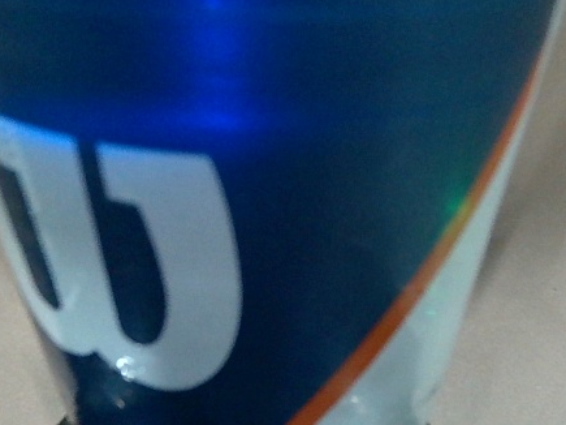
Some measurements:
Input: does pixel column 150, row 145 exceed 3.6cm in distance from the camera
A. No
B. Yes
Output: B.
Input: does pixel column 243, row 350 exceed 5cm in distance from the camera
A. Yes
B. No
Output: A.
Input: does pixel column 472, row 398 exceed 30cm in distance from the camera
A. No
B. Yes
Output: A.
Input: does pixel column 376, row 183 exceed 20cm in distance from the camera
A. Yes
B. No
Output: B.
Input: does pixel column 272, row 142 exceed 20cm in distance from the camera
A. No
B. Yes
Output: A.
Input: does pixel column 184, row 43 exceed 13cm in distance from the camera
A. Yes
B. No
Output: B.
